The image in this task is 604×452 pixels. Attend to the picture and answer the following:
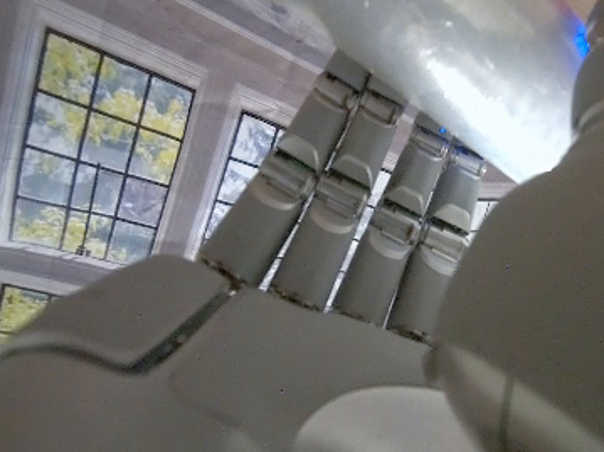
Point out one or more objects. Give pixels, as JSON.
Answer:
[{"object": "roll", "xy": [482, 66]}]

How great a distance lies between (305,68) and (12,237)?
1.493 ft

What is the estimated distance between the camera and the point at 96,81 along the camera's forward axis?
53.1cm

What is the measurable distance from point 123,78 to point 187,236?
0.219 meters

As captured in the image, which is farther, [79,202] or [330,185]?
[79,202]

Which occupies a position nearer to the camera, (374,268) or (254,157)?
(374,268)

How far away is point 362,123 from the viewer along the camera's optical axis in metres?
0.112

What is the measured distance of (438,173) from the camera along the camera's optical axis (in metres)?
0.115

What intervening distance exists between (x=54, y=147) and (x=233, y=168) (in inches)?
8.46

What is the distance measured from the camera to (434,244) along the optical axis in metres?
0.109

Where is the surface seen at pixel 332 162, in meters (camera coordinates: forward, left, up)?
(0.110, -0.010, 0.017)

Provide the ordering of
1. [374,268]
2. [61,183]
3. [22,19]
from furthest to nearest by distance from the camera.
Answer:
[61,183], [22,19], [374,268]

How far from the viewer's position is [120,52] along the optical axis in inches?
20.66

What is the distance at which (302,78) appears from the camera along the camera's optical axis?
58.3 cm

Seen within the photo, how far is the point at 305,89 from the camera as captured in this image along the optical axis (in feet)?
1.934

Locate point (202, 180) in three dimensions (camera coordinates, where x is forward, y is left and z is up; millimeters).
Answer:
(602, 142, 63)

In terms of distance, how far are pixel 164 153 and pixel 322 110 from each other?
1.666 feet

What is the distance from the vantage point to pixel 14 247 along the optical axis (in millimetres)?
593
